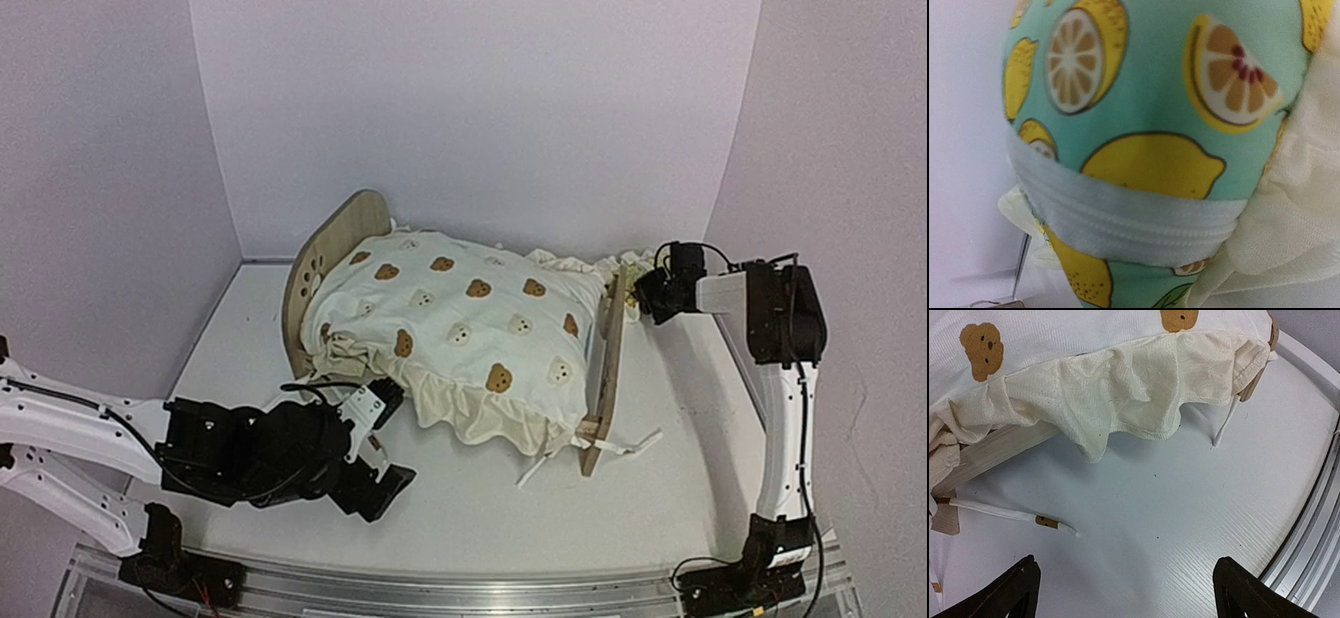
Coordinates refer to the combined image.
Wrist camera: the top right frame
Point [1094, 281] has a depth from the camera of 6.6 centimeters.
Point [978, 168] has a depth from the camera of 21.9 centimeters.
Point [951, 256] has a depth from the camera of 30.4 centimeters.
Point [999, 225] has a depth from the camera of 30.4 centimeters.
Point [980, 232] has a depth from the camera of 29.5 centimeters.
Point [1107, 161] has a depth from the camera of 5.7 centimeters.
